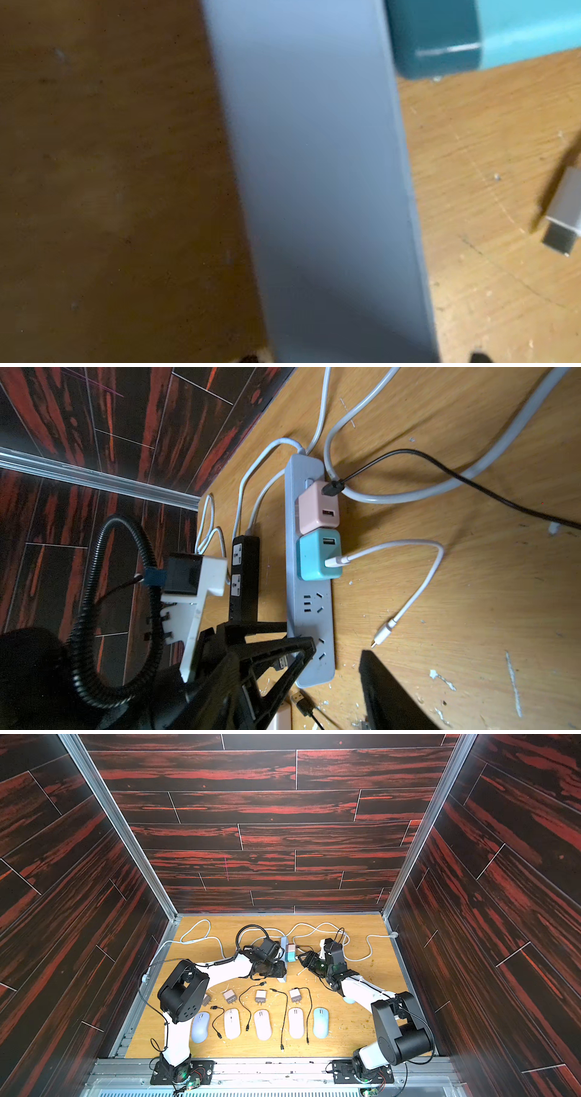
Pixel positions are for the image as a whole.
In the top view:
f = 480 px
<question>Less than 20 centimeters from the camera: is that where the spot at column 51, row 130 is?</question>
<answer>yep</answer>
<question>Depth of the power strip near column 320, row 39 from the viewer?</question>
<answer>That's 6 centimeters.</answer>
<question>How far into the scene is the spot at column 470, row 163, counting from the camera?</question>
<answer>Its depth is about 13 centimeters.</answer>
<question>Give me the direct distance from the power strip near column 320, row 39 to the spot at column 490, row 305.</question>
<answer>roughly 10 centimeters</answer>
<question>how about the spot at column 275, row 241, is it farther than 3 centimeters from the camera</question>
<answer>yep</answer>
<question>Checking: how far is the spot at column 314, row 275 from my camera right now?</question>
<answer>It's 7 centimeters away.</answer>
